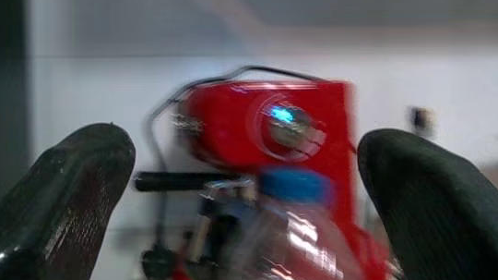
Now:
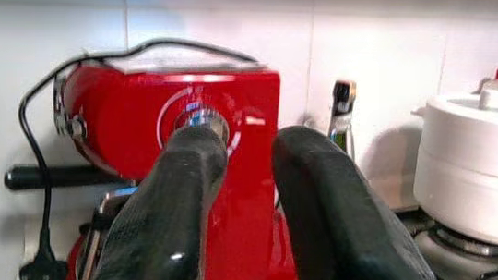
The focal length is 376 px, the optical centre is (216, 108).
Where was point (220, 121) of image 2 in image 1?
[303, 121]
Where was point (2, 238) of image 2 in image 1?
[120, 247]
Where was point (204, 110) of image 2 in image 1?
[288, 111]
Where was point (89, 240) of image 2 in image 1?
[199, 223]
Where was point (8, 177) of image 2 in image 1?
[138, 179]
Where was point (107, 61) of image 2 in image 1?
[213, 81]
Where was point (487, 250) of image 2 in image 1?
out of view
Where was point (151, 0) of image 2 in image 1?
[243, 49]
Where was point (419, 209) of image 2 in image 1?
out of view
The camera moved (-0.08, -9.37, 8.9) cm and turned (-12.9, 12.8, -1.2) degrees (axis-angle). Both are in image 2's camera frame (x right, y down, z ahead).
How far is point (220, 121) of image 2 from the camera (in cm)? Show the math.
In image 1: (303, 121)
Lens distortion: small
Corrected for the turn = (303, 121) rotated by (12.9, -12.8, 1.2) degrees = (219, 37)
Parallax in y = 37 − 121 = -84 px
Pixels from centre = 37 − 108 = -71 px
Depth = (focal length × move down − pixels from centre × move ahead) / parallax = (376 × (-9.37) − (-71) × 8.9) / (-84) = (-3523.12 − (-631.9)) / (-84) = -2891.22 / (-84) = 34.4 cm
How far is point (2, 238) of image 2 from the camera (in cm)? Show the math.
In image 1: (120, 247)
Lens distortion: small
Corrected for the turn = (120, 247) rotated by (12.9, -12.8, 1.2) degrees = (30, 161)
Parallax in y = 161 − 238 = -77 px
Pixels from centre = 161 − 108 = 53 px
Depth = (focal length × move down − pixels from centre × move ahead) / parallax = (376 × (-9.37) − 53 × 8.9) / (-77) = (-3523.12 − 471.7) / (-77) = -3994.82 / (-77) = 51.9 cm
